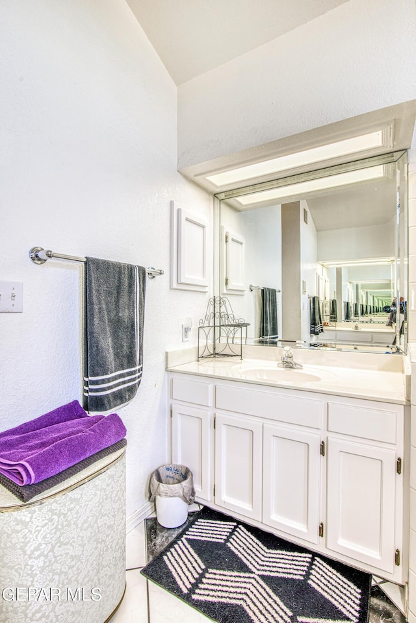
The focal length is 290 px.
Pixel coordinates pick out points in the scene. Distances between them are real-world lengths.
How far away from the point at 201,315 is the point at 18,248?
4.05ft

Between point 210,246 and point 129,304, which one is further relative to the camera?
point 210,246

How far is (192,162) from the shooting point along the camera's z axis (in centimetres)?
178

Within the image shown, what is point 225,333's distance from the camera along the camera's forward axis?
224 cm

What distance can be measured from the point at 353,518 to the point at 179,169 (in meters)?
2.02

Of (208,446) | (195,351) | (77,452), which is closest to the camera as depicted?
(77,452)

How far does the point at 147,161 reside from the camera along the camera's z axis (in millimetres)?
1634

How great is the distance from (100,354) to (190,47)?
1.69 m

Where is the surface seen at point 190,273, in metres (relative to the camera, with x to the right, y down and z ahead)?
(-0.12, -0.25, 1.93)

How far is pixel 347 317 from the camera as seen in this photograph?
5.98 feet

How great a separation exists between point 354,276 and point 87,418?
1624mm

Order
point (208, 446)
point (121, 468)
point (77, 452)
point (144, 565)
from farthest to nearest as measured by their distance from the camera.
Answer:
point (208, 446)
point (144, 565)
point (121, 468)
point (77, 452)

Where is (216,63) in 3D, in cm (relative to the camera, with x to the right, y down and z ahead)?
(5, -137, 163)

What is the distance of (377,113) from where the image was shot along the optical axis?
1284 mm

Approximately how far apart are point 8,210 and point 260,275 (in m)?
1.53

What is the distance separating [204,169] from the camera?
5.98 feet

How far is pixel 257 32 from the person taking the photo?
4.79 feet

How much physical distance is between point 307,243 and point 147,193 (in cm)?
106

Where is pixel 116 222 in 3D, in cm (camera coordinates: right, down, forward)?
(-46, -45, 147)

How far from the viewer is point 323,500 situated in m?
1.29

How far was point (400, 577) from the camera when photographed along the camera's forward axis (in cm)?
115

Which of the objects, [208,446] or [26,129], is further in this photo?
[208,446]
